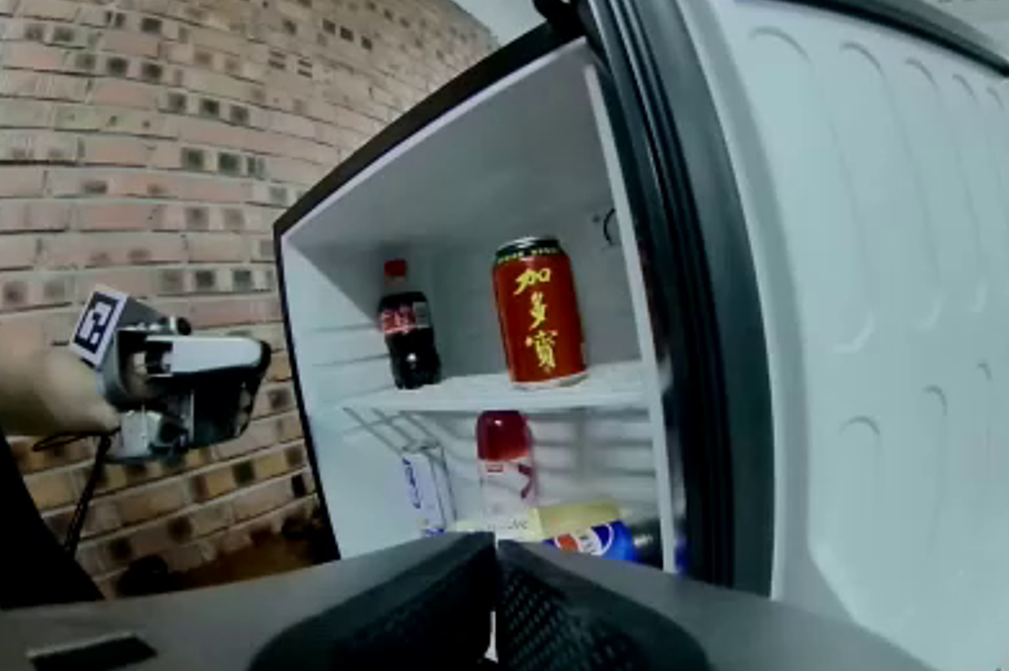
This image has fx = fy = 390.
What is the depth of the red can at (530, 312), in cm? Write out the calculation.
Actual size ≈ 6.2 cm
Endpoints: (500, 317), (576, 305)
Size in the image = √((576 - 500)² + (317 - 305)²) = 77 px
Depth = focal length × actual size / size in the image = 390 × 6.2 / 77 = 31.4 cm
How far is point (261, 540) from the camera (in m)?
0.616
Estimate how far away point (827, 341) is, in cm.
13.4
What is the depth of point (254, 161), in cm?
67.1
